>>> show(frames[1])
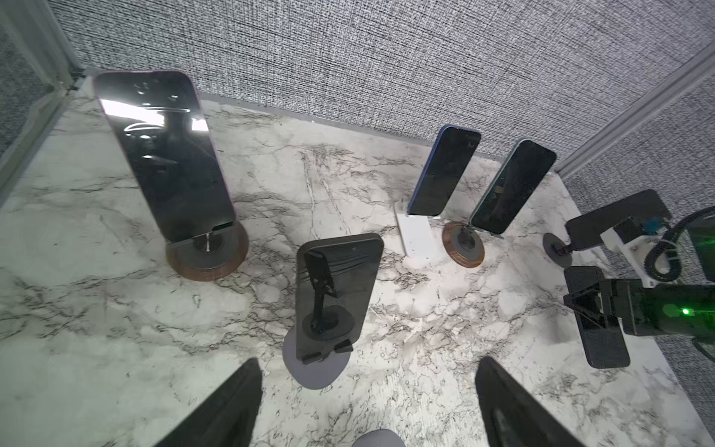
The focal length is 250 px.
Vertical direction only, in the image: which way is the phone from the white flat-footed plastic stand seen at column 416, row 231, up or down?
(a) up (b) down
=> (a) up
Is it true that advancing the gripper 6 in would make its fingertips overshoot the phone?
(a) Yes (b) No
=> (b) No
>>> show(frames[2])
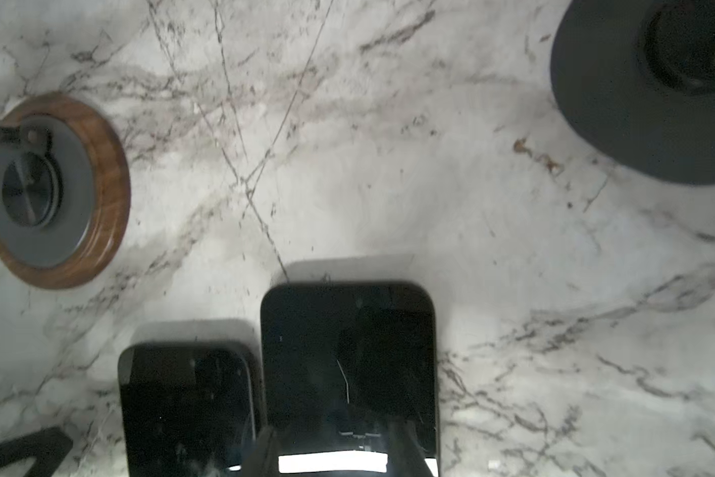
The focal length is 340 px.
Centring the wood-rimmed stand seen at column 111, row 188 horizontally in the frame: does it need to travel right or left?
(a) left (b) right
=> (b) right
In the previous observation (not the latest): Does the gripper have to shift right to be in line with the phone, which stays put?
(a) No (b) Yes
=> (b) Yes
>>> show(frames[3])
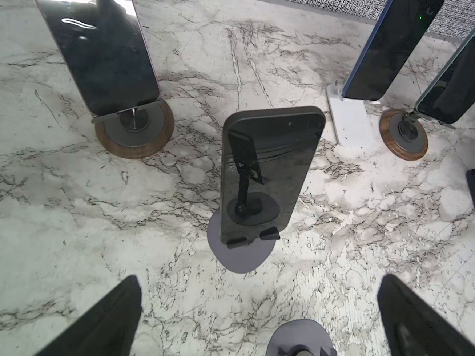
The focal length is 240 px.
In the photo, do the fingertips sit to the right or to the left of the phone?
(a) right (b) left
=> (b) left
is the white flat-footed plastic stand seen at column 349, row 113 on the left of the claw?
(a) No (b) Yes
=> (a) No
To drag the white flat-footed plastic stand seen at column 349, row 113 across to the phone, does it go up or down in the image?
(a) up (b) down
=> (a) up
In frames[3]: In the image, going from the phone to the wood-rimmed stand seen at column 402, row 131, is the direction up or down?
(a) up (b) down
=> (b) down
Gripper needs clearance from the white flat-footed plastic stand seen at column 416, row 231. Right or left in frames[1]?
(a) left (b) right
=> (a) left
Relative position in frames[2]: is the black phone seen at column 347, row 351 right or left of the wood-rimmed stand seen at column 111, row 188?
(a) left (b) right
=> (b) right
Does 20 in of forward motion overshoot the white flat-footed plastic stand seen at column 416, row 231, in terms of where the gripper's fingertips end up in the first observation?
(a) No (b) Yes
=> (b) Yes
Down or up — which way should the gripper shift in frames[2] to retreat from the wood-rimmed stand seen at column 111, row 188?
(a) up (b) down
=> (b) down
